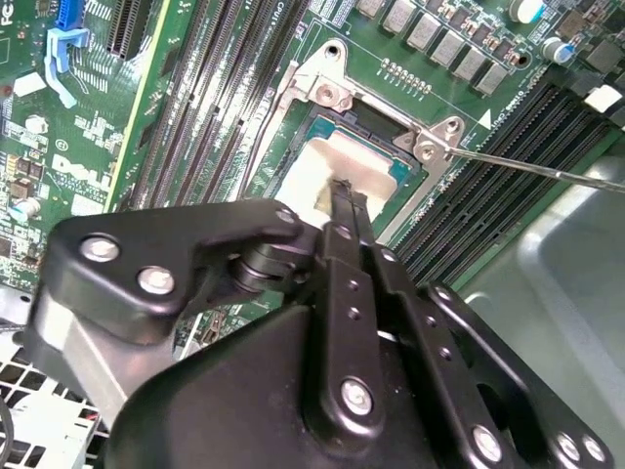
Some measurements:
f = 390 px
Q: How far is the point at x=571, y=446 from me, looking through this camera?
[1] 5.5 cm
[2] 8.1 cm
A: 2
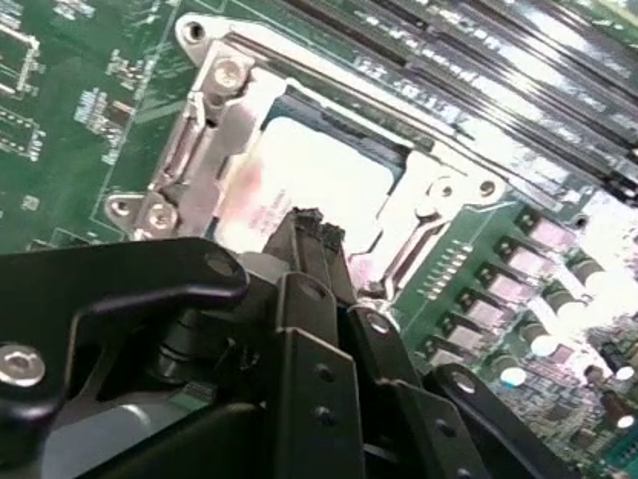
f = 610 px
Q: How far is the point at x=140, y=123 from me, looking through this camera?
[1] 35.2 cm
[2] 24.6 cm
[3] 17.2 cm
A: 3
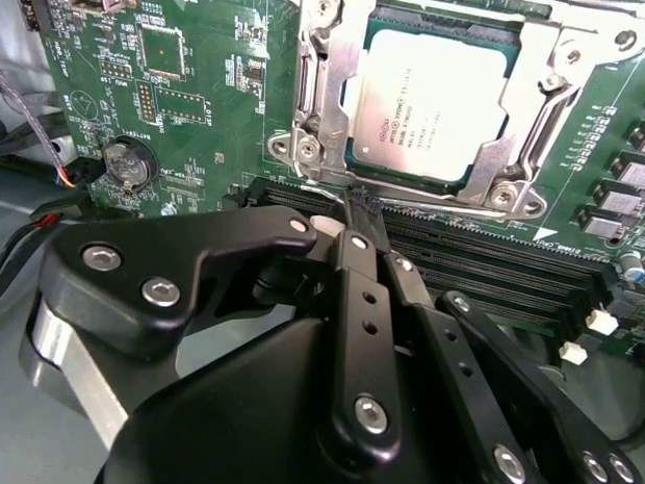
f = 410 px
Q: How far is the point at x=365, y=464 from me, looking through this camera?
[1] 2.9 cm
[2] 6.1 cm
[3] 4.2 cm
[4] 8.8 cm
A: 2
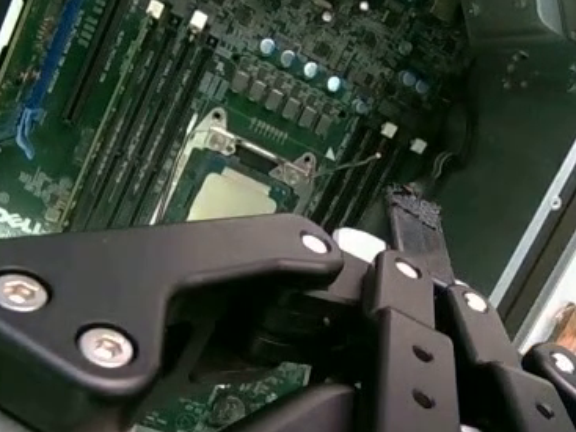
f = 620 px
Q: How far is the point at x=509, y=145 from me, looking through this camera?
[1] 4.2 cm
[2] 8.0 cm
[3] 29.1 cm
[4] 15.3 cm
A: 3
